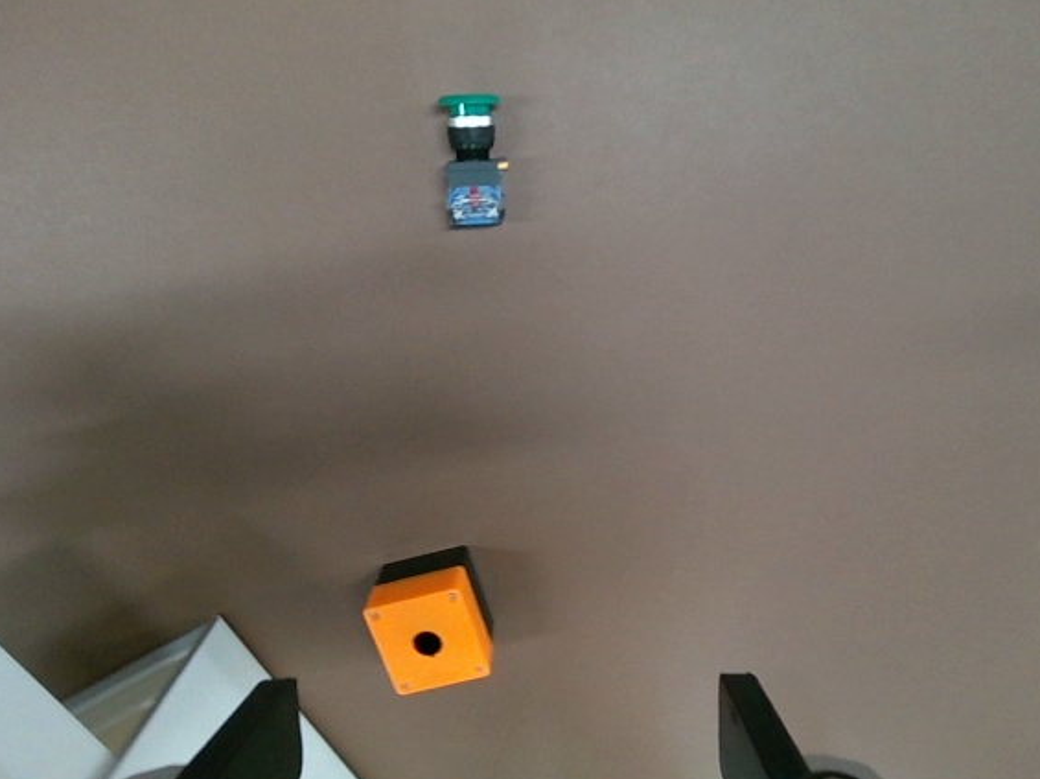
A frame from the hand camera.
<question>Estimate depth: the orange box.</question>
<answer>50.8 cm</answer>
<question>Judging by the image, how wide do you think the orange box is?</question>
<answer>8.5 cm</answer>
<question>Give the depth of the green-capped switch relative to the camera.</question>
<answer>44.5 cm</answer>
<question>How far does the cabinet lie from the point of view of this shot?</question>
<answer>45.7 cm</answer>
